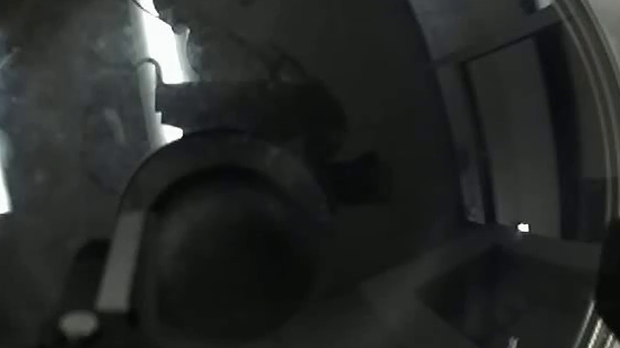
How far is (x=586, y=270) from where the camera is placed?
279 millimetres

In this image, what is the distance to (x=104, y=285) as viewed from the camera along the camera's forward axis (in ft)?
0.42

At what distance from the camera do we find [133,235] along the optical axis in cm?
14.2

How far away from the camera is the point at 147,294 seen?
128 mm

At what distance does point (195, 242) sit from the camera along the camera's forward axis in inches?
7.58
